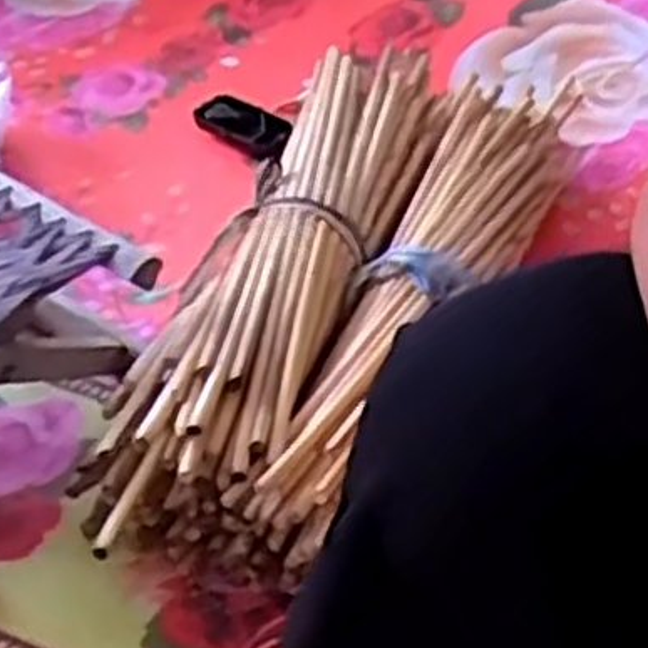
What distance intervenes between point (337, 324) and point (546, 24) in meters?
0.617

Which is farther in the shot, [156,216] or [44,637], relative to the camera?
[156,216]

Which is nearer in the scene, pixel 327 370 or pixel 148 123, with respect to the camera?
pixel 327 370

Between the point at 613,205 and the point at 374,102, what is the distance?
244 millimetres

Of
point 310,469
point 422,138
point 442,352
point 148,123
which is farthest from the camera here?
point 148,123

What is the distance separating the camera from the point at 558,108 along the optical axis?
3.624 ft

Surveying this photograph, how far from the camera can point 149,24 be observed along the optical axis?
139.5 cm

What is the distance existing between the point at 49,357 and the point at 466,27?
2.254 feet

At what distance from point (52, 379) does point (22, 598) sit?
0.586 ft

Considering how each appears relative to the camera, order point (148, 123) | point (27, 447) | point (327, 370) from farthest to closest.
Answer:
point (148, 123)
point (27, 447)
point (327, 370)

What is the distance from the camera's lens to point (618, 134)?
1187 millimetres

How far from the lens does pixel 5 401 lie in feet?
3.149

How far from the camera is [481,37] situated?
1.343 metres

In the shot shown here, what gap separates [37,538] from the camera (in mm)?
885

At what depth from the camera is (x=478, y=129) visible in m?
1.071

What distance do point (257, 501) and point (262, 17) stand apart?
77.0cm

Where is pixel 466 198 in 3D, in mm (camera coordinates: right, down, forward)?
(122, -108, 1007)

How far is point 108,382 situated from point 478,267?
31.5 centimetres

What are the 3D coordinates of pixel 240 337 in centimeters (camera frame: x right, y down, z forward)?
(-6.0, 0.9, 87.1)

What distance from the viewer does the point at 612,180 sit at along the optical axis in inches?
43.87

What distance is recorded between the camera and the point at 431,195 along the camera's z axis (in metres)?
1.020

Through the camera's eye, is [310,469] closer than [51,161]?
Yes

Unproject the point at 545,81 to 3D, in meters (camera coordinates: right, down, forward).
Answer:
(0.243, -0.267, 1.280)
